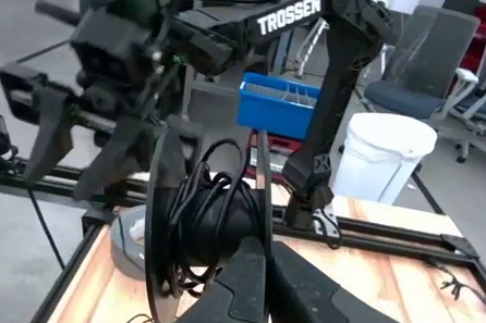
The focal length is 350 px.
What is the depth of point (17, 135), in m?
2.278
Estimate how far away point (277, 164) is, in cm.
225.7
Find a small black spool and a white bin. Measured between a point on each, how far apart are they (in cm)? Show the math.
Small black spool: at (183, 245), depth ≈ 11.8 cm
White bin: at (389, 140), depth ≈ 171.0 cm
Gap in the image plane ≈ 82.6 cm
Depth gap = 171.0 - 11.8 = 159.2 cm
Total distance = sqrt(gap in the image plane^2 + depth gap^2) = sqrt(82.6^2 + 159.2^2) = 179.4 cm
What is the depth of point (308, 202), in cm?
67.5
